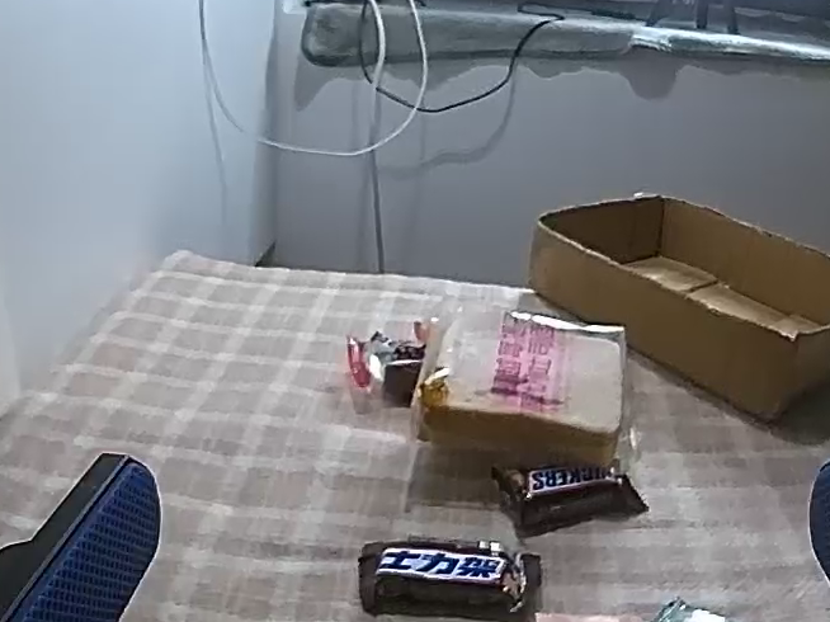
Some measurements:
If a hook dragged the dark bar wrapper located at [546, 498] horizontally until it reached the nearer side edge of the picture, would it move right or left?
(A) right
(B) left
A
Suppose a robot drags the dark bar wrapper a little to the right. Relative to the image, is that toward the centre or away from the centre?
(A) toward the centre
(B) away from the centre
B
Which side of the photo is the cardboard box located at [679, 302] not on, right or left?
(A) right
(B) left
B
